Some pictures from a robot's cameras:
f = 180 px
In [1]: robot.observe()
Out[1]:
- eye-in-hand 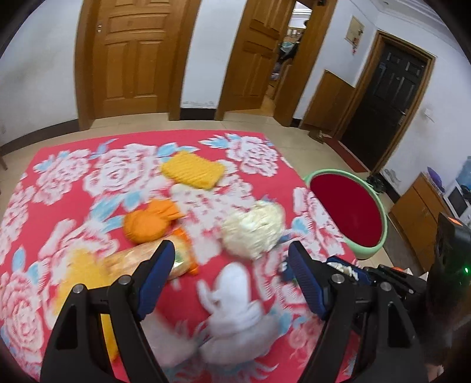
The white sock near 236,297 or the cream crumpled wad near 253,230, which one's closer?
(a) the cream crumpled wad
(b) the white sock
b
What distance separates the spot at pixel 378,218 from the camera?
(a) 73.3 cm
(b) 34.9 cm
b
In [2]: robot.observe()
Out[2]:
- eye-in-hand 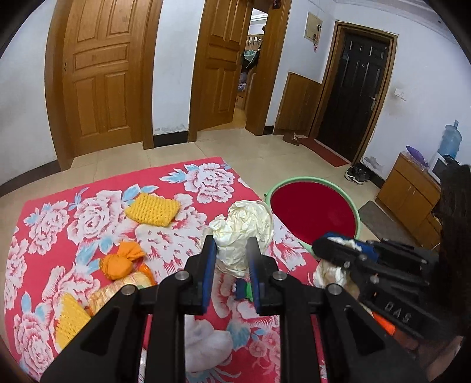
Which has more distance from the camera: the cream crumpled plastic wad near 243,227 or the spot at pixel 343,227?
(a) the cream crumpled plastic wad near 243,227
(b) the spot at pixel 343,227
b
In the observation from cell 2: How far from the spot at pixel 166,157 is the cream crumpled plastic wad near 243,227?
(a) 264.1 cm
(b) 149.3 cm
b
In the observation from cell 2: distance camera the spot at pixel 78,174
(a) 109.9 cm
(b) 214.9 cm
a
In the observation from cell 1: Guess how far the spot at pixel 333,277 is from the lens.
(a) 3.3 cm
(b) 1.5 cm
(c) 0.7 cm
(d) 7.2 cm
d
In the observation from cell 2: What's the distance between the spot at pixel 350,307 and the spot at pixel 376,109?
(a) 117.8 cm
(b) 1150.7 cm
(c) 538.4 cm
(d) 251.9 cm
d
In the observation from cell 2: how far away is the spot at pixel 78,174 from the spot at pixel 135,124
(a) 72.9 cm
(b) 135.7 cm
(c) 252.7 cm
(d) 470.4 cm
a
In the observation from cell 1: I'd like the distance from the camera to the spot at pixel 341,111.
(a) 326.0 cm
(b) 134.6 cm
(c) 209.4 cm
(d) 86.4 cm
c
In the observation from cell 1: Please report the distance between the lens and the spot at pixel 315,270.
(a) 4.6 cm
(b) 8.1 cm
b
